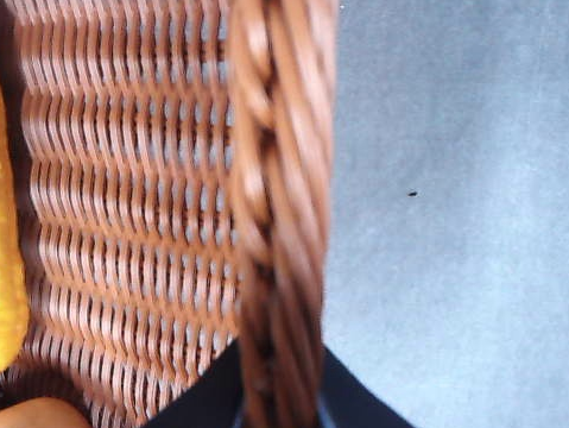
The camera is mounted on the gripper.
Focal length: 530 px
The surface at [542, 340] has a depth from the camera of 33.4 cm.
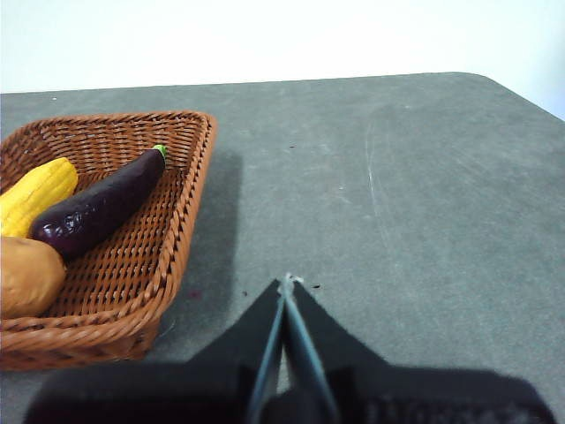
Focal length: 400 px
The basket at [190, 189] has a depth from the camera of 28.4 cm.
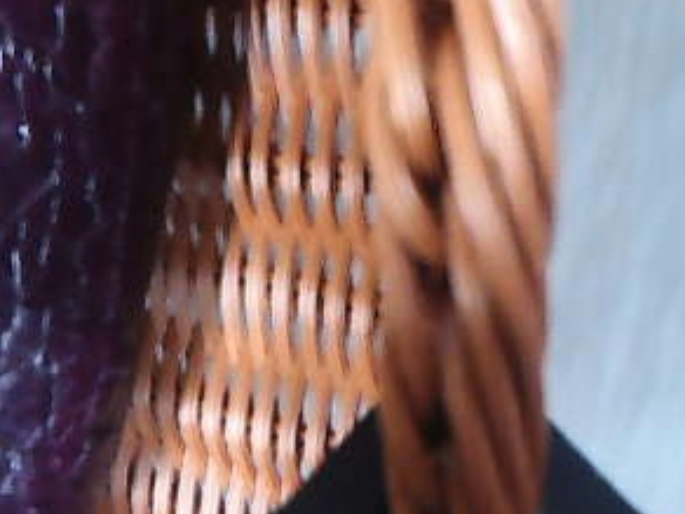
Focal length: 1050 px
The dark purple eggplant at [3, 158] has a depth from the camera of 14.9 cm.
